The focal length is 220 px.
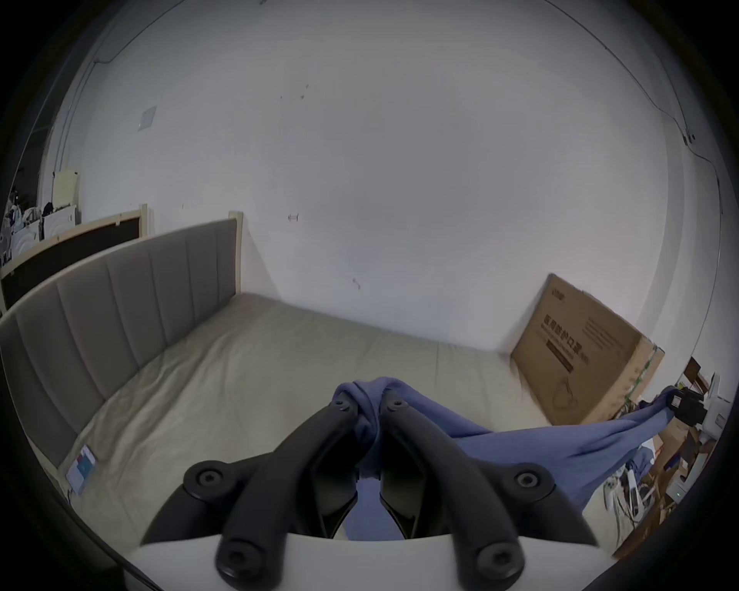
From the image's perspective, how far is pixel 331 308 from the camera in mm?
1017

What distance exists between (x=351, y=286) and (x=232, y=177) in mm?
782

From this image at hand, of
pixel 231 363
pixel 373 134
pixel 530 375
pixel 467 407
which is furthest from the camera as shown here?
pixel 530 375

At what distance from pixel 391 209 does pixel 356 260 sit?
0.845 feet

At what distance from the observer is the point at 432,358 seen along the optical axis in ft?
2.865

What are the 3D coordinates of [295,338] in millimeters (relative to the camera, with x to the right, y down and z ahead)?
(-281, 158, 780)

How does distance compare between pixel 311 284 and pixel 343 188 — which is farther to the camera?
pixel 311 284

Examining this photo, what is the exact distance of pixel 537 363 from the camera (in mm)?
817

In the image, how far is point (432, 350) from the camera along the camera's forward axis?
36.18 inches

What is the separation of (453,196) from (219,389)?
104.3 centimetres

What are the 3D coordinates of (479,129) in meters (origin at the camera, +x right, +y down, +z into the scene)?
(0.446, -0.683, 0.644)

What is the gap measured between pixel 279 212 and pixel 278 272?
27.9cm

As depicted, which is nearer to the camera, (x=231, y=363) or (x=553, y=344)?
(x=231, y=363)

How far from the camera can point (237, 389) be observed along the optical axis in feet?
1.630

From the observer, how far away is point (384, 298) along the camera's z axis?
975 mm

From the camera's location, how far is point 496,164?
698 millimetres

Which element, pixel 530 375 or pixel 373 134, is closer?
pixel 373 134

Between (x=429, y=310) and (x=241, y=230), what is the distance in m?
0.960

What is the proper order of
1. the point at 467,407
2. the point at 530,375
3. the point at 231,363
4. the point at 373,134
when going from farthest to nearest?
the point at 530,375 > the point at 373,134 > the point at 467,407 > the point at 231,363

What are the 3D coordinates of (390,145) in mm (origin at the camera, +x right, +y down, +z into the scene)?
(78, -588, 719)

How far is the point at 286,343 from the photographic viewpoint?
29.19 inches

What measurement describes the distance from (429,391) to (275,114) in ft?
4.203

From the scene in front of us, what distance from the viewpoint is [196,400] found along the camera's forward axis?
41.1 centimetres
